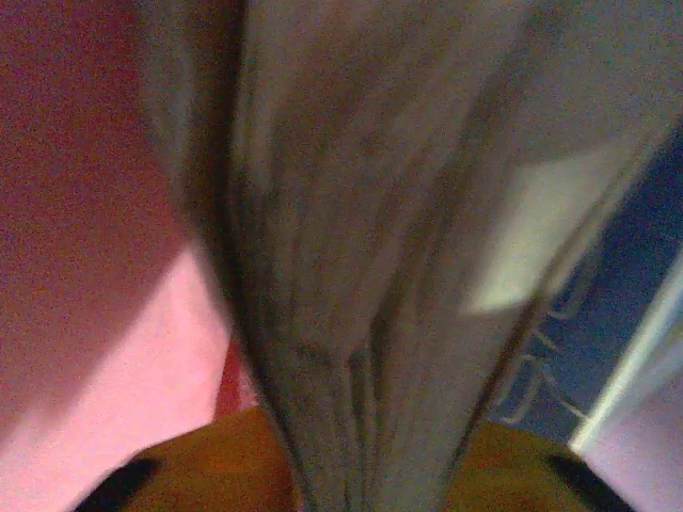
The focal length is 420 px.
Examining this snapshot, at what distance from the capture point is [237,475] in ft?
0.20

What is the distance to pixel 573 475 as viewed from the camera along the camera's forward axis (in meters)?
0.06

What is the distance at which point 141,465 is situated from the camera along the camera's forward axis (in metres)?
0.06

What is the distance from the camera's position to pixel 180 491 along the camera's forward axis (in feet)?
0.19

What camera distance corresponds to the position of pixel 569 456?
0.06m

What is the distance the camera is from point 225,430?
73mm
